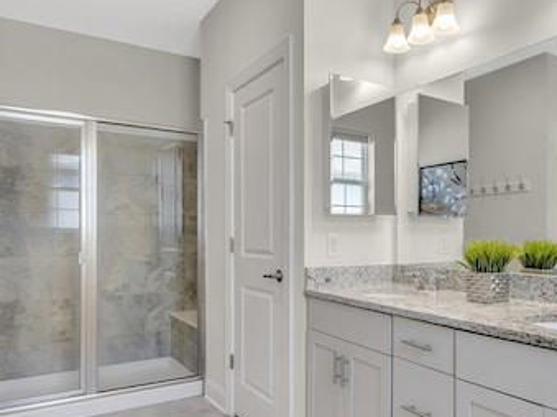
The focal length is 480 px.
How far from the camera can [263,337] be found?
267 cm

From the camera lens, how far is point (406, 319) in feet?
5.34

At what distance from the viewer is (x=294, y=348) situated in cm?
234

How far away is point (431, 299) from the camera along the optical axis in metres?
1.88

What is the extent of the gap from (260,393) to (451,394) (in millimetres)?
1520

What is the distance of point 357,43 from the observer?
8.12 feet

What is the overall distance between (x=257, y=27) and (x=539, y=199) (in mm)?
1838

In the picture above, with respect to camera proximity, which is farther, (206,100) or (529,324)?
(206,100)

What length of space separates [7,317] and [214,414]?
1.63m

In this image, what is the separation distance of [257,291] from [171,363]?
4.61ft

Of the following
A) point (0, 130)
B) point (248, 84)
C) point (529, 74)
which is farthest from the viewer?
point (0, 130)

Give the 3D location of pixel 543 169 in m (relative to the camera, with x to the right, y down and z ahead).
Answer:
(1.05, -0.15, 1.78)

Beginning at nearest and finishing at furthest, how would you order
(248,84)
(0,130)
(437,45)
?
(437,45), (248,84), (0,130)

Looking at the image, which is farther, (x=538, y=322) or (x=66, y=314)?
(x=66, y=314)

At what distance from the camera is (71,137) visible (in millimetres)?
3547

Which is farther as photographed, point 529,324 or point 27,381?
point 27,381

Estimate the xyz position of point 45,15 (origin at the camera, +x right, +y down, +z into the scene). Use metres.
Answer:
(-1.57, -1.32, 3.63)

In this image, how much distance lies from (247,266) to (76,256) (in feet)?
4.59

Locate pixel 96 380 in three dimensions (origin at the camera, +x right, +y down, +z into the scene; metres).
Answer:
(-1.20, 1.16, 3.35)

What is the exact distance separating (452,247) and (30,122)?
9.27 feet

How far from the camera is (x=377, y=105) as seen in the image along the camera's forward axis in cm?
243

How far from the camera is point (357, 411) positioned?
1865 millimetres

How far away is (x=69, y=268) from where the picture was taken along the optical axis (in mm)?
3615
